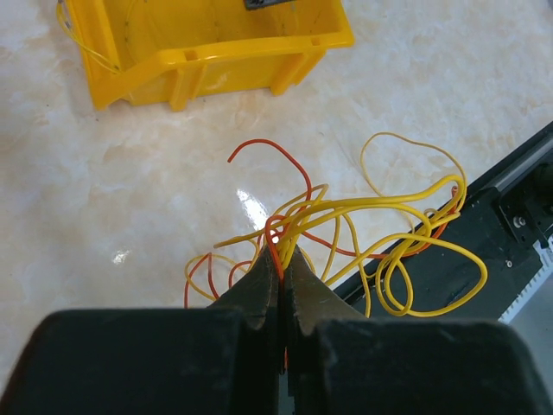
1. depth of pixel (x=131, y=241)
(Unit: centimeters)
about 23.7 centimeters
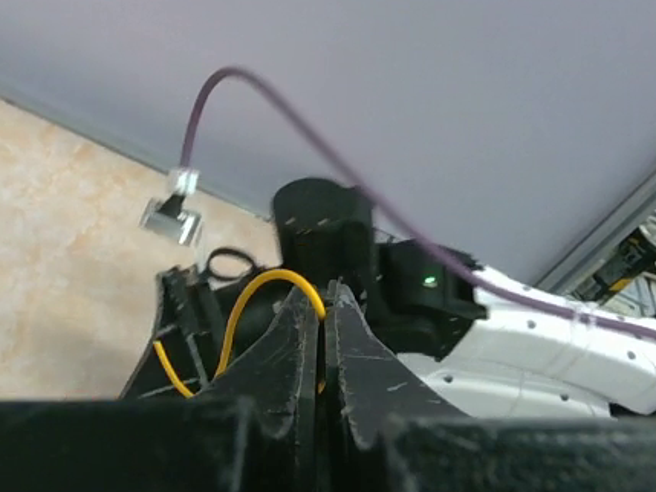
2. depth of pixel (x=159, y=113)
(Unit: centimeters)
about 77.6 centimeters
